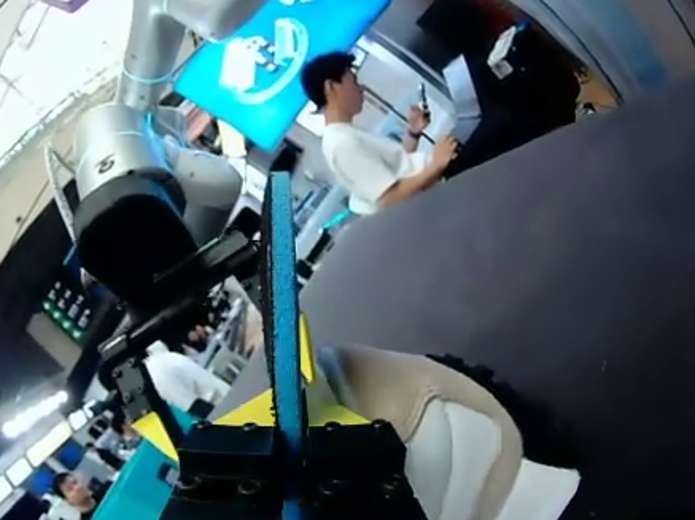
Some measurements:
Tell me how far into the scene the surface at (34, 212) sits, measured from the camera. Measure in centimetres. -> 347.0 centimetres
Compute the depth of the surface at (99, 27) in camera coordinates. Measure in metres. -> 2.854 metres
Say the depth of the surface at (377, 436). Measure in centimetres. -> 7.8 centimetres
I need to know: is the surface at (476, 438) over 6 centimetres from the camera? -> yes
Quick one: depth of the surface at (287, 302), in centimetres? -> 8.9 centimetres
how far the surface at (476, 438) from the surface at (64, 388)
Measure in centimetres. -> 637.2 centimetres
